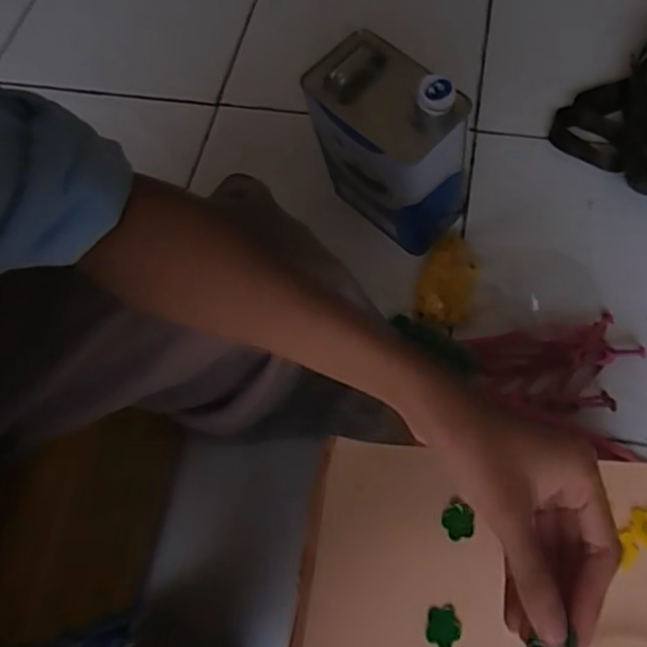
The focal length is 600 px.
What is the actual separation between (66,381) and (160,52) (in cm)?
95.7

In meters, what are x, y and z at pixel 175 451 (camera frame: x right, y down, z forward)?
(-0.151, 0.123, 0.728)

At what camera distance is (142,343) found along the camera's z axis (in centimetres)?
41.2

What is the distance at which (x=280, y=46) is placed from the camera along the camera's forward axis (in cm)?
108.6

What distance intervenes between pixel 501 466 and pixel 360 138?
1.272 feet

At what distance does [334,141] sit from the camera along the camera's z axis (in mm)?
647

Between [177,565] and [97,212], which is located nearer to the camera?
[97,212]

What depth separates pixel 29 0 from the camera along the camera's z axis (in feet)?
3.628

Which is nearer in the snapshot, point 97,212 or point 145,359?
point 97,212

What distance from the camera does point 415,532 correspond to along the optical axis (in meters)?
0.466

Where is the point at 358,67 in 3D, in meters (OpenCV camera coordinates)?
(0.037, -0.272, 0.587)

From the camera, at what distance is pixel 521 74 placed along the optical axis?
974 millimetres

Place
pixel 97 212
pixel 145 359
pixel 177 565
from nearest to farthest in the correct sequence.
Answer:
pixel 97 212 < pixel 145 359 < pixel 177 565

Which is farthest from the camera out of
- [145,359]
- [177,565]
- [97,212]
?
[177,565]

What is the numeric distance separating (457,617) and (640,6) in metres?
0.921

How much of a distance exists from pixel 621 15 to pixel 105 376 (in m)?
0.943

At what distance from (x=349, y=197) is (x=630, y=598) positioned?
520 millimetres

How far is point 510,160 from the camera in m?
0.768

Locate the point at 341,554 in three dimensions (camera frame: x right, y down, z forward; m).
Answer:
(0.019, 0.153, 0.475)

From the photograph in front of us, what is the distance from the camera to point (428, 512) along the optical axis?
1.528 ft

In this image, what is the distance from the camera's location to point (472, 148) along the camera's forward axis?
0.791m

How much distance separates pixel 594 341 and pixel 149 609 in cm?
53.0
